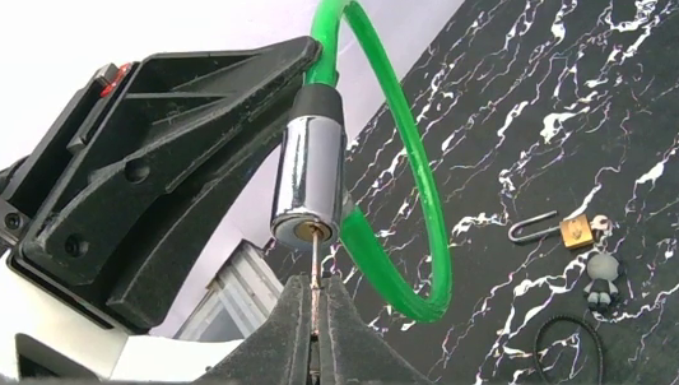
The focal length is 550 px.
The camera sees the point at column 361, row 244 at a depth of 200 millimetres.
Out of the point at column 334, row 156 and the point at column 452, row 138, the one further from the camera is the point at column 452, row 138.
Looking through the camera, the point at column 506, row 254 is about 582 millimetres away.
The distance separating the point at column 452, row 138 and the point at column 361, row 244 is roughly 531 millimetres.
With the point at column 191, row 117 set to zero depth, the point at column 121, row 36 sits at 424 millimetres.
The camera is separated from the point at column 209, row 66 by 226 millimetres.
